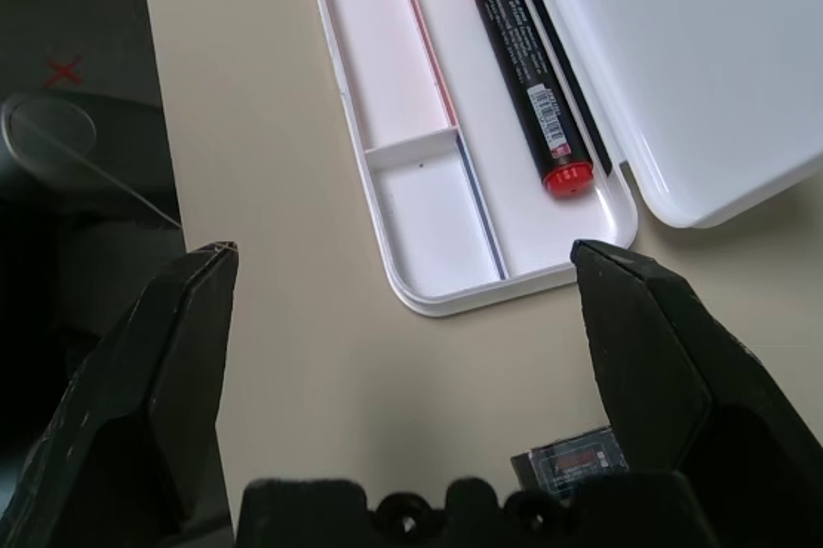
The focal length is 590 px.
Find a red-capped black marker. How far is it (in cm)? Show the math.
Pixel: (562, 159)
Endpoints: (502, 69), (544, 51)
Apparent size = √((544 - 502)² + (69 - 51)²) = 46 px
Actual size ≈ 1.7 cm
Depth = focal length × actual size / apparent size = 590 × 1.7 / 46 = 21.8 cm
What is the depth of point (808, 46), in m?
0.150
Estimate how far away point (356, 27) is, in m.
0.249
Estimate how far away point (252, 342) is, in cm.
21.1
